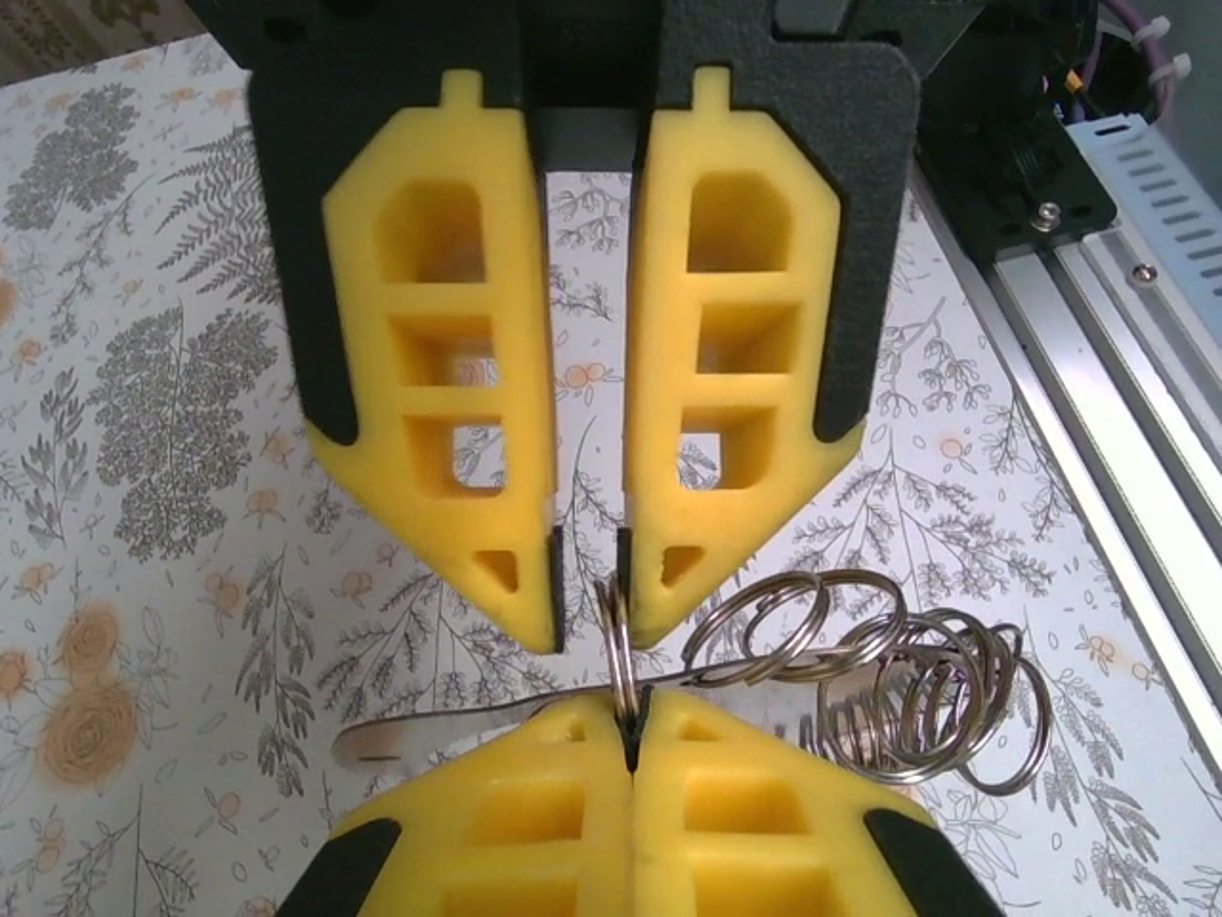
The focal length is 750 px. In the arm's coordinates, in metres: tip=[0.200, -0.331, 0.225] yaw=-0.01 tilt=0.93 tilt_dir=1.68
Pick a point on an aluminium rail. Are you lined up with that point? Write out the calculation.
Aluminium rail: pixel (1127, 383)
Spot straight below the gripper: (718, 802)
Gap right in the image ≈ 0.192 m
Gap up in the image ≈ 0.165 m
Image right, in the arm's axes = (cos(yaw), sin(yaw)) = (cos(-0.01), sin(-0.01)) = (1.000, -0.010)
Image up, in the arm's axes = (-sin(yaw), cos(yaw)) = (0.010, 1.000)
Move = gap right * image right + gap up * image up = 0.192 * (1.000, -0.010) + 0.165 * (0.010, 1.000) = (0.194, 0.163) m
Target = tip + move = (0.200, -0.331) + (0.194, 0.163) = (0.394, -0.168) m
Length of the move = sqrt(0.194^2 + 0.163^2) = 0.253 m
Lined up (within 0.02 m)? 0.253 >= 0.02, so no
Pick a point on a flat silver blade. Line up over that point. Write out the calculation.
Flat silver blade: pixel (440, 730)
Spot straight below the gripper: (718, 802)
Gap right in the image ≈ -0.110 m
Gap up in the image ≈ 0.028 m
Image right, in the arm's axes = (cos(yaw), sin(yaw)) = (cos(-0.01), sin(-0.01)) = (1.000, -0.010)
Image up, in the arm's axes = (-sin(yaw), cos(yaw)) = (0.010, 1.000)
Move = gap right * image right + gap up * image up = -0.110 * (1.000, -0.010) + 0.028 * (0.010, 1.000) = (-0.110, 0.029) m
Target = tip + move = (0.200, -0.331) + (-0.110, 0.029) = (0.090, -0.302) m
Length of the move = sqrt((-0.110)^2 + 0.029^2) = 0.114 m
Lined up already (within 0.02 m)? 0.114 >= 0.02, so no
